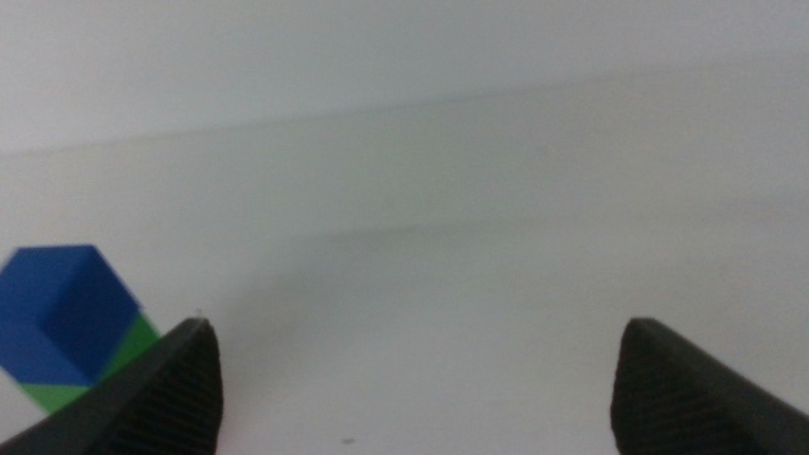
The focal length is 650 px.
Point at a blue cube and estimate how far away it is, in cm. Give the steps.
Pixel: (48, 318)
Endpoints: (9, 374), (103, 259)
Size in pixels = sqrt((103 - 9)**2 + (374 - 259)**2) = 149 px
Real size ~ 7.2 cm
Distance = focal length * real size / size in pixels = 650 * 7.2 / 149 = 31.4 cm
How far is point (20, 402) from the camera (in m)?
0.458
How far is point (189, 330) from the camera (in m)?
0.110
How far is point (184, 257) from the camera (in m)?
0.549
